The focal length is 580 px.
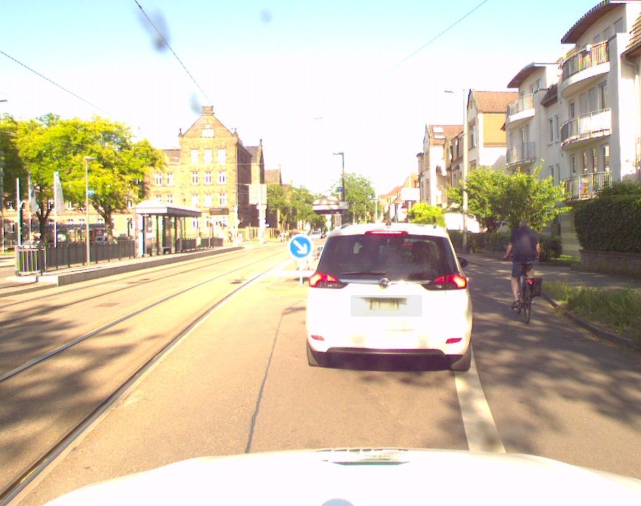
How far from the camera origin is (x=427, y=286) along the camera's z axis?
5879 millimetres

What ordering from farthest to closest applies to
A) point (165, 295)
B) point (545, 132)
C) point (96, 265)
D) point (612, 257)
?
point (545, 132) > point (96, 265) > point (612, 257) > point (165, 295)

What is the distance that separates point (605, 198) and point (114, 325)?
1411 centimetres

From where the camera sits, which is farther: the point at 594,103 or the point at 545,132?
the point at 545,132

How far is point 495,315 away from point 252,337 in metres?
4.67

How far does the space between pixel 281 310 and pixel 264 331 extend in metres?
2.39

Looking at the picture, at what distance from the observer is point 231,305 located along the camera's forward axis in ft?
40.9

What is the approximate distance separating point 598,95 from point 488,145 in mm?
22880

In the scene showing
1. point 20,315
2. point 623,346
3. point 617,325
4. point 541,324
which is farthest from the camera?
point 20,315

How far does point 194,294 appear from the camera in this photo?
15.0 metres

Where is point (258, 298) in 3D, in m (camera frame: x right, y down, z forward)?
(-1.34, 1.01, 13.51)

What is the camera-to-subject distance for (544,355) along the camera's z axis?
7.11 m

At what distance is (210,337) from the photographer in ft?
28.5

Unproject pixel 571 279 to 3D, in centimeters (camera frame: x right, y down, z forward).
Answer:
(710, 72, 1600)

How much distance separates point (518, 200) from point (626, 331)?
21.3m

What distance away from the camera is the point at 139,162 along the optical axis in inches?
2276

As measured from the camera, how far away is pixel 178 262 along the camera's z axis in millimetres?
31630

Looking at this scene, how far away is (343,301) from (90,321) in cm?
637

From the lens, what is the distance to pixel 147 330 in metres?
9.48

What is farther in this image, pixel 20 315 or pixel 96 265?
pixel 96 265

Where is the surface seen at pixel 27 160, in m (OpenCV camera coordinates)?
(-26.69, -8.52, 55.00)

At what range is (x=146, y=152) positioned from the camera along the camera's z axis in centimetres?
5825

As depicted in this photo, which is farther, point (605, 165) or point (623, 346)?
point (605, 165)
